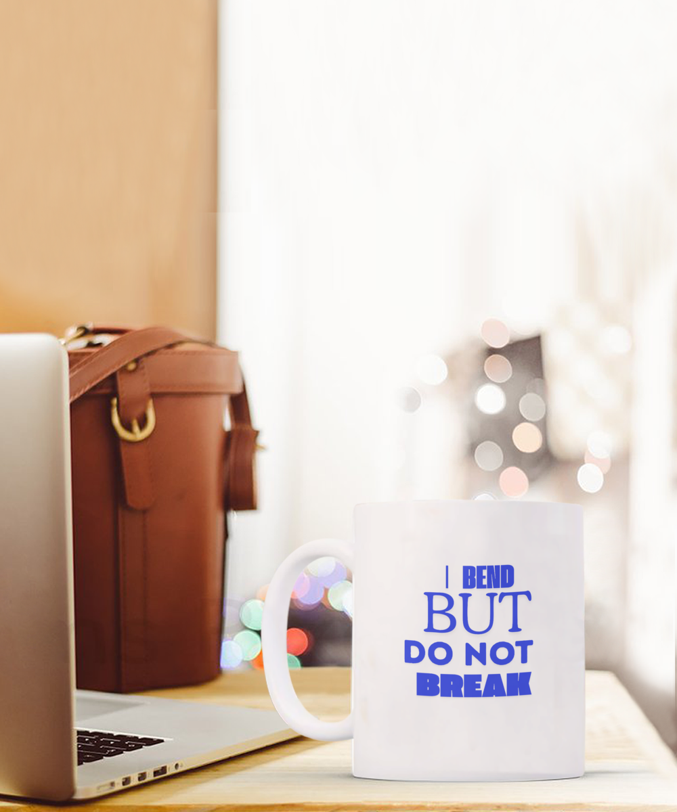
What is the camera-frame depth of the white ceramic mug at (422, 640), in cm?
74.7
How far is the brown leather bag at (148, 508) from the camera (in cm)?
100.9
